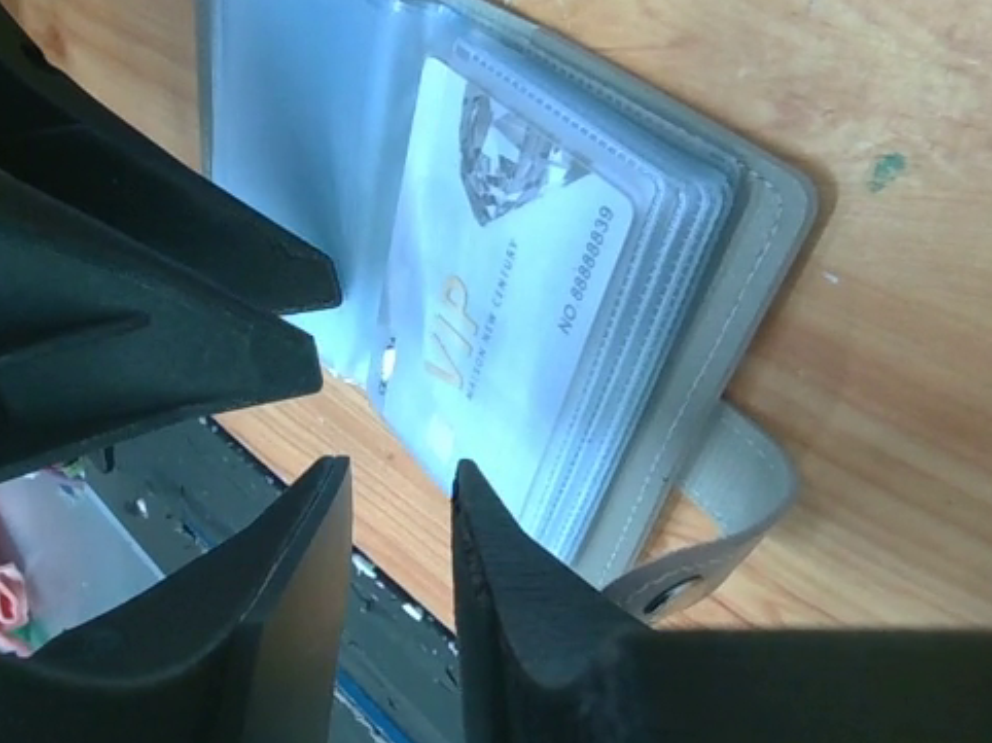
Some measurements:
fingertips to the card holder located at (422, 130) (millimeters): 65
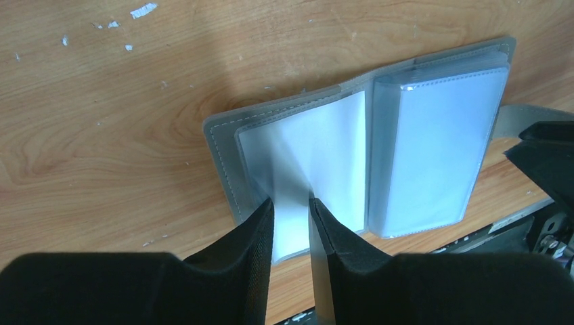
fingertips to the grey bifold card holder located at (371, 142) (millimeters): 51
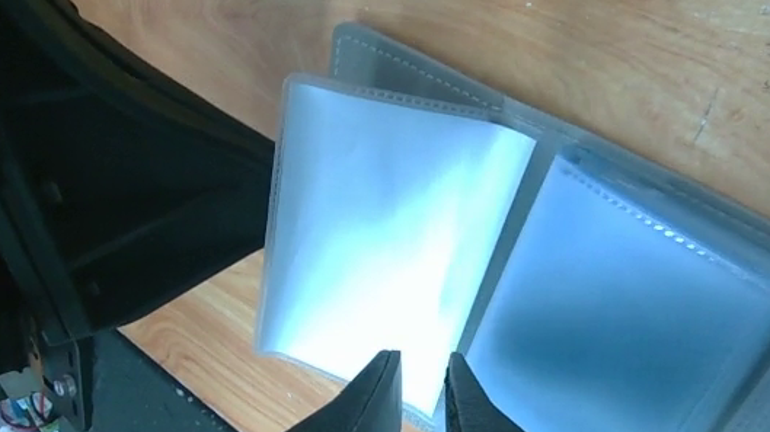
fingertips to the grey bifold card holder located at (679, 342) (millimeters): 59
